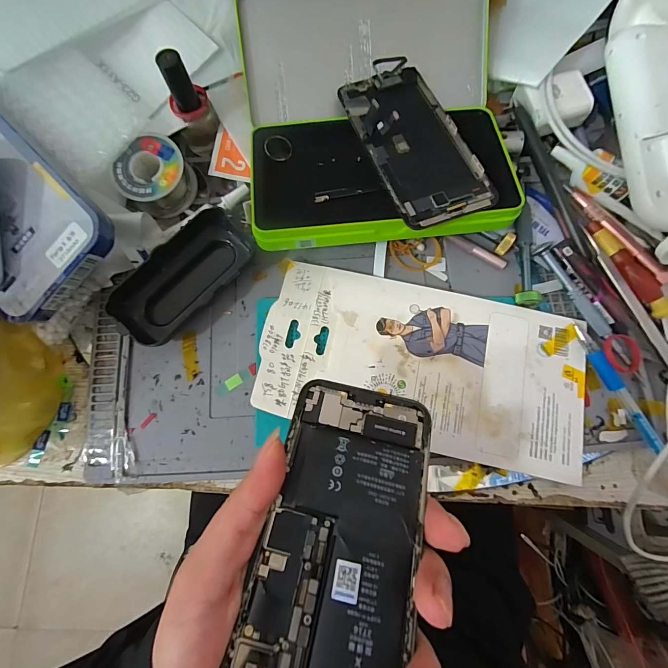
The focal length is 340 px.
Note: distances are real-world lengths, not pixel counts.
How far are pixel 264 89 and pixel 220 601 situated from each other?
32.8 centimetres

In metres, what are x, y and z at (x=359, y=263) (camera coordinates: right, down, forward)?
(0.021, -0.058, 0.278)

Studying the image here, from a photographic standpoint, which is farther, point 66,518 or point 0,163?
point 66,518

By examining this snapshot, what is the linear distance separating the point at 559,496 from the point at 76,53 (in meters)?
0.483

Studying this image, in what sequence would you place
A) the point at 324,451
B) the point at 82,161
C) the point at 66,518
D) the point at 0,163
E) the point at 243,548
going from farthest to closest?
the point at 66,518
the point at 82,161
the point at 0,163
the point at 324,451
the point at 243,548

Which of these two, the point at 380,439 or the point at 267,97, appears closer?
the point at 380,439

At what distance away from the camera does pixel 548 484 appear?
0.829 ft

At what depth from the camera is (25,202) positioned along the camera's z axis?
22.9 cm

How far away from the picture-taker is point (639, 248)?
0.870 feet

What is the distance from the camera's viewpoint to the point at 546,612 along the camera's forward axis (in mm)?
682

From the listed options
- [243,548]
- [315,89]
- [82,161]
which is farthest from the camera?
[315,89]

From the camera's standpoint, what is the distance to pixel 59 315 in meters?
0.253

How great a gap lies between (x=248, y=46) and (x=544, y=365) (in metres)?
0.330

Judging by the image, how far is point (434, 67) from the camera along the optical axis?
274 mm

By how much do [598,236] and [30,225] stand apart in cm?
41.6

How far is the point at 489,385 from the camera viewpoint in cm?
25.1

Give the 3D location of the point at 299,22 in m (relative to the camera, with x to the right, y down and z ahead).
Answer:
(-0.027, -0.242, 0.260)

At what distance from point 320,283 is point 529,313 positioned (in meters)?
0.161

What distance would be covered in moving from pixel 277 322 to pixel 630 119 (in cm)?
29.5

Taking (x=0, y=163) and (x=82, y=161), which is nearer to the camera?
(x=0, y=163)

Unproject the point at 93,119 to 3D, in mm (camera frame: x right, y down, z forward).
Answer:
(-177, -158, 246)

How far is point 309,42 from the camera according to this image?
265 mm

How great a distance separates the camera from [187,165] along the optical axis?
28.1 cm
